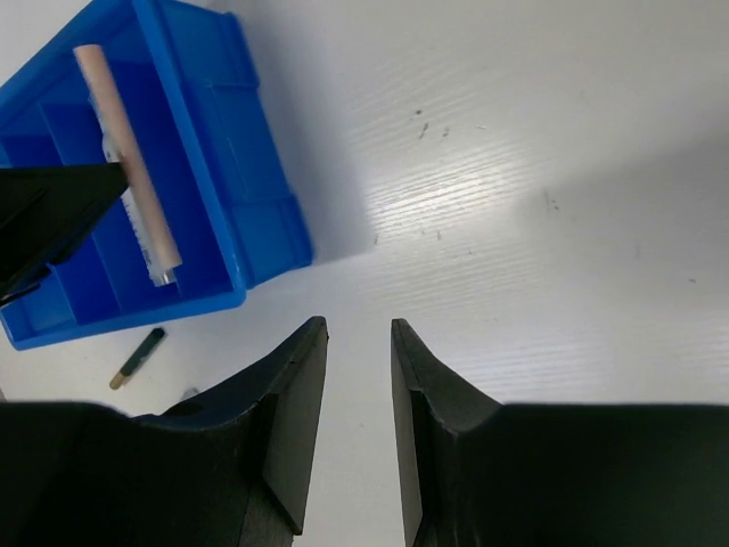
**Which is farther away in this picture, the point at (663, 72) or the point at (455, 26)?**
The point at (455, 26)

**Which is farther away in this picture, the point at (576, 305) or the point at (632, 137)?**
The point at (576, 305)

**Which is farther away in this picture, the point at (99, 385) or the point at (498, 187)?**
The point at (99, 385)

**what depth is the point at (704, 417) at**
0.034 meters

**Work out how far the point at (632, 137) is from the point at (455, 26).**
0.114 meters

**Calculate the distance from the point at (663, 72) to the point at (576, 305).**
0.129 meters

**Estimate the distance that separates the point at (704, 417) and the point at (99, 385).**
0.652 meters

